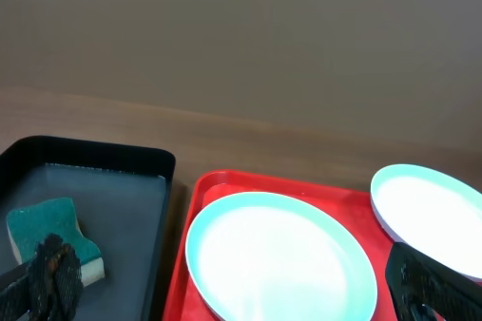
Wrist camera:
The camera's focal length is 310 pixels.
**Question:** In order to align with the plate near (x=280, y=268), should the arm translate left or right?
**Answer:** right

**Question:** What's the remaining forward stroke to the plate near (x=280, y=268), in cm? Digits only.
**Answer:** 15.3

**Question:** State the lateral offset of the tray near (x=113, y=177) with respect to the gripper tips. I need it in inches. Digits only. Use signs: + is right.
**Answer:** -5.9

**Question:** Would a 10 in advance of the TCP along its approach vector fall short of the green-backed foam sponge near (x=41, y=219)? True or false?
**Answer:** false

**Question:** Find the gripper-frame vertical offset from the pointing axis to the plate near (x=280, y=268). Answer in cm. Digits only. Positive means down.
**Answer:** 16.8

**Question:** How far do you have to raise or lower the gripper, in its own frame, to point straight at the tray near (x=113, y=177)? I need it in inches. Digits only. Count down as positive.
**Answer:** 5.0

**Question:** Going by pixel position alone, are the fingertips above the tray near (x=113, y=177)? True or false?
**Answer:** false

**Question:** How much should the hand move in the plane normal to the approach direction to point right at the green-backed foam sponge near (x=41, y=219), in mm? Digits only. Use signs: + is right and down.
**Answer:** (-170, 102)

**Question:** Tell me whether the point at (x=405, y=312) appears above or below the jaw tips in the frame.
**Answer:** below

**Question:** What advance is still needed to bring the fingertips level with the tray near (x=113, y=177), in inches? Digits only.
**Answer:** 10.3

